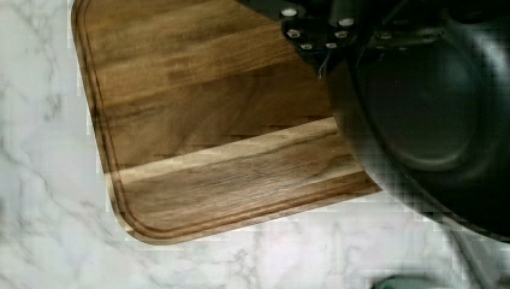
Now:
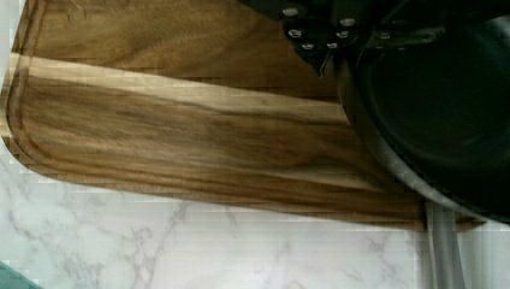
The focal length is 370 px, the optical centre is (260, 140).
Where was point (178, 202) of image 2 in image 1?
[256, 226]
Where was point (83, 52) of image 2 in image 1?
[150, 154]
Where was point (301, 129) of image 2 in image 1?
[315, 145]
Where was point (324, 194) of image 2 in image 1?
[347, 182]
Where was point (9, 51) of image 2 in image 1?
[102, 174]
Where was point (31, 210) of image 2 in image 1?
[163, 269]
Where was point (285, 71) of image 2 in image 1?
[288, 109]
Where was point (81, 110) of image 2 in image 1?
[167, 193]
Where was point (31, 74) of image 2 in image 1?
[124, 182]
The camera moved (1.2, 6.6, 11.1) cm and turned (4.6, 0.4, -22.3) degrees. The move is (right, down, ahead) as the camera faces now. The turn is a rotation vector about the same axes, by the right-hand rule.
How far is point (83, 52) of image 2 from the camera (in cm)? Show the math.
Same point in image 1: (150, 154)
Lens distortion: small
With the camera's turn undone = (150, 154) rotated by (-4.6, -0.4, 22.3) degrees = (144, 140)
Disparity in y = 140 − 52 = 88 px
Pixels from centre = 140 − 140 = 0 px
Depth = (focal length × move down − pixels from centre × move ahead) ÷ disparity = (370 × 6.6 − 0 × 11.1) ÷ 88 = (2442 − 0) ÷ 88 = 2442 ÷ 88 = 27.8 cm
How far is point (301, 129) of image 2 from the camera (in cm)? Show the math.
Same point in image 1: (315, 145)
Lens distortion: small
With the camera's turn undone = (315, 145) rotated by (-4.6, -0.4, 22.3) degrees = (301, 194)
Disparity in y = 194 − 129 = 65 px
Pixels from centre = 194 − 140 = 54 px
Depth = (focal length × move down − pixels from centre × move ahead) ÷ disparity = (370 × 6.6 − 54 × 11.1) ÷ 65 = (2442 − 599.4) ÷ 65 = 1842.6 ÷ 65 = 28.3 cm
